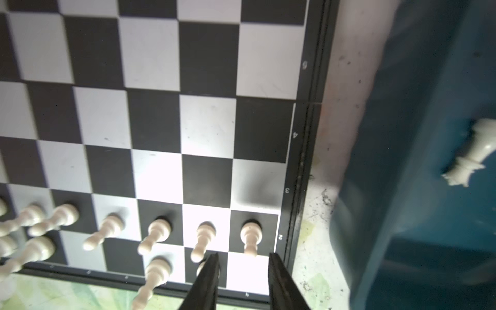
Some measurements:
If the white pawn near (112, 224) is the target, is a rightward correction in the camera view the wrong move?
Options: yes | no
yes

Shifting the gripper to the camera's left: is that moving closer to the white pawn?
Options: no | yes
yes

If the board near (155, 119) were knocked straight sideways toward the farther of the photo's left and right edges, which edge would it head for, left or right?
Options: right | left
right

